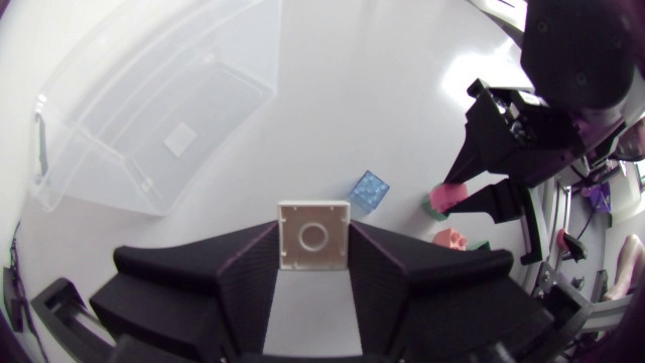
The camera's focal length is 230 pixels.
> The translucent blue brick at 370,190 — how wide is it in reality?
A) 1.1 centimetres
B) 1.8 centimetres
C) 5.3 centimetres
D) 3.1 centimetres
D
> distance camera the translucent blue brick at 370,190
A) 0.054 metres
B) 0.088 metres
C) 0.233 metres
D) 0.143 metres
C
